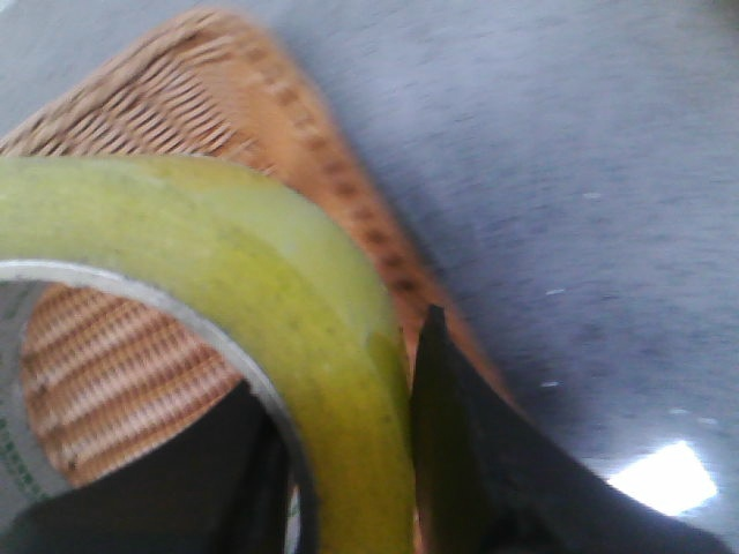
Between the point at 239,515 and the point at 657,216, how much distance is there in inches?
9.44

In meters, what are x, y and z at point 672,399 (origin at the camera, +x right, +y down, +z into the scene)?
(0.126, 0.062, 0.237)

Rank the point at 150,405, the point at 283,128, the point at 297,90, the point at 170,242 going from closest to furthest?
the point at 170,242
the point at 297,90
the point at 283,128
the point at 150,405

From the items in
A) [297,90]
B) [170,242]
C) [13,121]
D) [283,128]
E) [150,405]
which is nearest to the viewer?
[170,242]

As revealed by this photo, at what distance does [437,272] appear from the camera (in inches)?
10.80

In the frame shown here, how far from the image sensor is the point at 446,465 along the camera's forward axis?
89mm

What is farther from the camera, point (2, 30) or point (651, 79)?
point (2, 30)

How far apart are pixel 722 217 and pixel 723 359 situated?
6.1 centimetres

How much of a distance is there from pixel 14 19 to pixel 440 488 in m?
0.43

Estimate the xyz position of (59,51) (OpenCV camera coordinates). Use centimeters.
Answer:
(-20.1, -12.9, 36.9)

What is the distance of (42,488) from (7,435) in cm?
1.7

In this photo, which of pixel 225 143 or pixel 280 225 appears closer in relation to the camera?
pixel 280 225

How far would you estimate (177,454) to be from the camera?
75 mm

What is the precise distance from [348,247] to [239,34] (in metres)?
0.17

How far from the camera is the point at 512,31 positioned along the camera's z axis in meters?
0.29

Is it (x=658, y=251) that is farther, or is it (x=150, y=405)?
(x=150, y=405)

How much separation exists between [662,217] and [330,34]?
19.7cm

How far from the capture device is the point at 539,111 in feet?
0.91

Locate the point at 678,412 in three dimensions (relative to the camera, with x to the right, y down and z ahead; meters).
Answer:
(0.127, 0.067, 0.236)

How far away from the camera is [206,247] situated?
0.09 meters

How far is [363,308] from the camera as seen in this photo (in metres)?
0.10

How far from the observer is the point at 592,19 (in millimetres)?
281

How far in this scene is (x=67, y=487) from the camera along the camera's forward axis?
15.9cm
